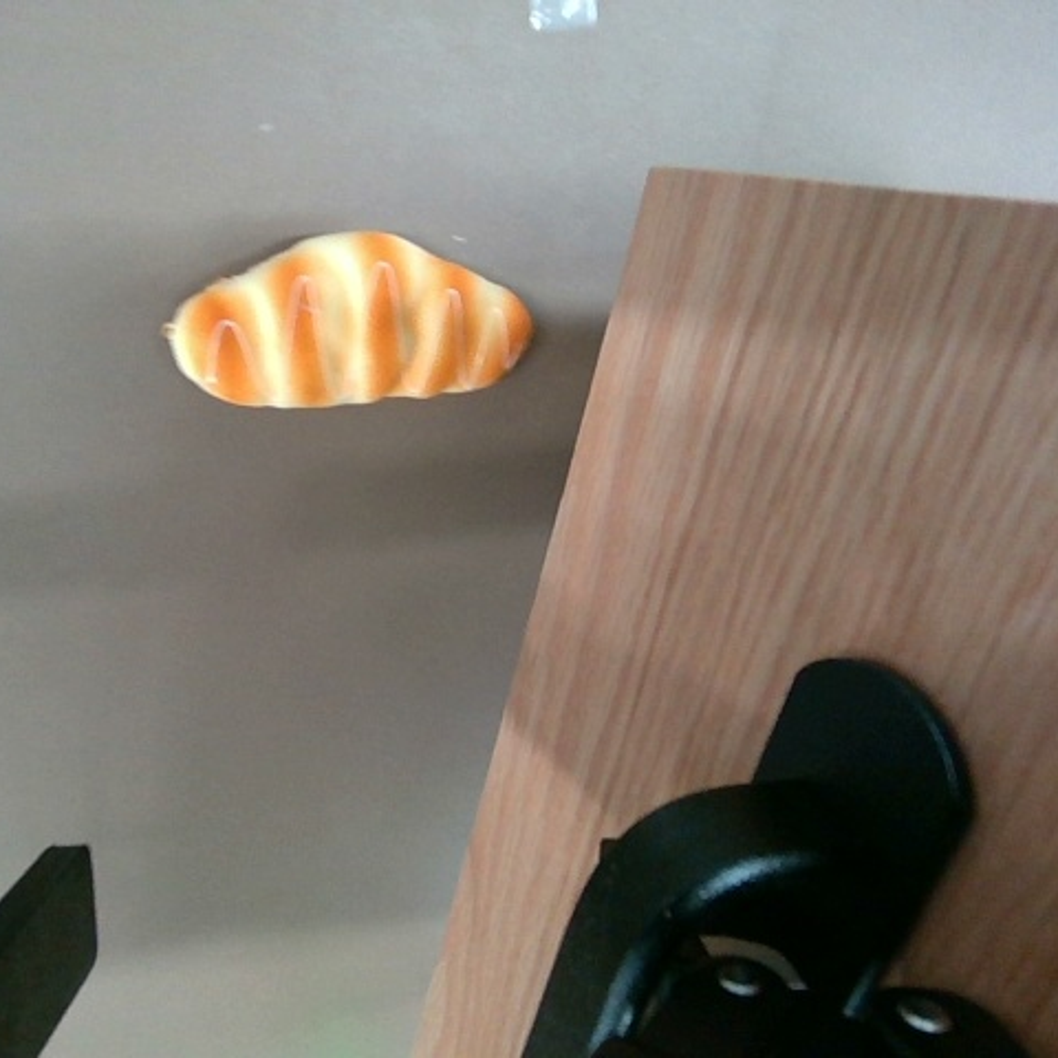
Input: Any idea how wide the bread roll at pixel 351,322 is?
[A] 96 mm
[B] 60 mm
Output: [B] 60 mm
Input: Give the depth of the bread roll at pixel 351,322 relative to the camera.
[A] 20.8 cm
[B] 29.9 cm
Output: [B] 29.9 cm
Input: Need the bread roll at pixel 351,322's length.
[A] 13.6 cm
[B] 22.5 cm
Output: [A] 13.6 cm
